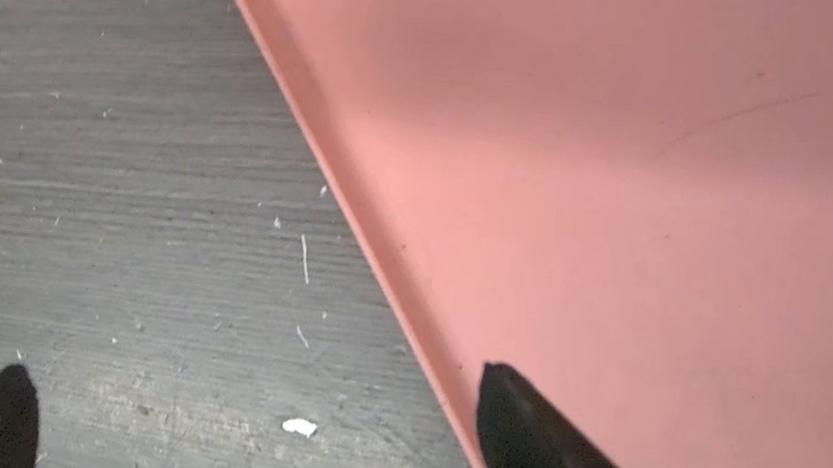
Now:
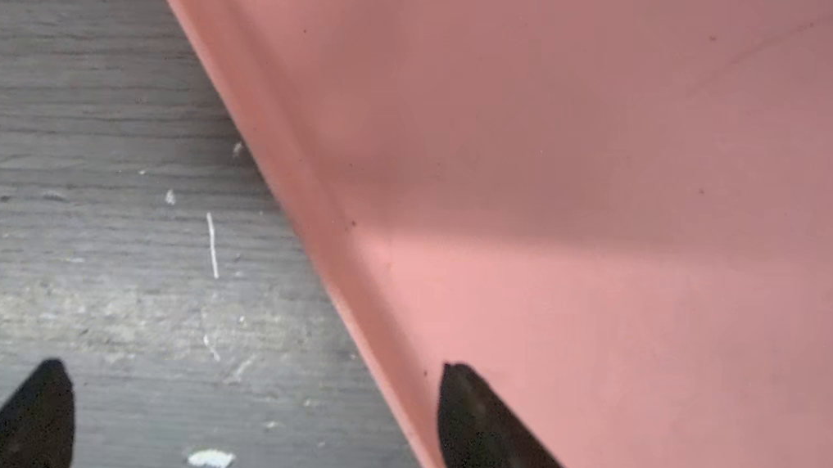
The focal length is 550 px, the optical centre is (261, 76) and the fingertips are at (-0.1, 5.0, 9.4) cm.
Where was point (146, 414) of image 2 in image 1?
[252, 384]
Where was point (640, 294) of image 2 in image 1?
[626, 316]
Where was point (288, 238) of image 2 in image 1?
[357, 256]
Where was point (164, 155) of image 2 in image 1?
[274, 193]
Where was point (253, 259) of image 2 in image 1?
[333, 271]
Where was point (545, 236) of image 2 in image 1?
[547, 264]
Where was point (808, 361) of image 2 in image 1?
[780, 384]
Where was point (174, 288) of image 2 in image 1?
[278, 289]
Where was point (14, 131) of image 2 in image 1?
[179, 173]
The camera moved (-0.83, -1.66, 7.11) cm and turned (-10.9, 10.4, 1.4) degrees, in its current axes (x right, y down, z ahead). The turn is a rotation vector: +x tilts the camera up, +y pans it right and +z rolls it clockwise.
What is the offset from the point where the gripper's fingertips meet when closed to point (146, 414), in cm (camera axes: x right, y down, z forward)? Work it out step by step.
In image 1: (252, 384)
Lens distortion: small
With the camera's turn undone = (252, 384) rotated by (10.9, -10.4, -1.4) degrees = (161, 264)
Shift in y = 264 - 414 = -150 px
Pixels from centre = 264 - 76 = 188 px
Depth = (focal length × move down - pixels from centre × move ahead) / shift = (550 × (-1.66) - 188 × 7.11) / (-150) = (-913 - 1336.68) / (-150) = -2249.68 / (-150) = 15.0 cm
Right of the camera ≈ -3.1 cm
Down from the camera ≈ 8.6 cm
From the fingertips = (right, down, depth) - fingertips = (-3.1, 8.6, 15.0) - (-0.1, 5.0, 9.4) = (-3.0, 3.6, 5.6) cm
Would the fingertips close on that exact spot? no
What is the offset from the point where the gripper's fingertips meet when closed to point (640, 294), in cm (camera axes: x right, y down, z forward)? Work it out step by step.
In image 1: (626, 316)
Lens distortion: small
With the camera's turn undone = (626, 316) rotated by (10.9, -10.4, -1.4) degrees = (485, 177)
Shift in x = 485 - 640 = -155 px
Pixels from centre = 485 - 261 = 224 px
Depth = (focal length × move right - pixels from centre × move ahead) / shift = (550 × (-0.83) - 224 × 7.11) / (-155) = (-456.5 - 1592.64) / (-155) = -2049.14 / (-155) = 13.2 cm
Right of the camera ≈ 9.2 cm
Down from the camera ≈ 4.9 cm
From the fingertips = (right, down, depth) - fingertips = (9.2, 4.9, 13.2) - (-0.1, 5.0, 9.4) = (9.3, -0.1, 3.8) cm
Would the fingertips close on that exact spot? no
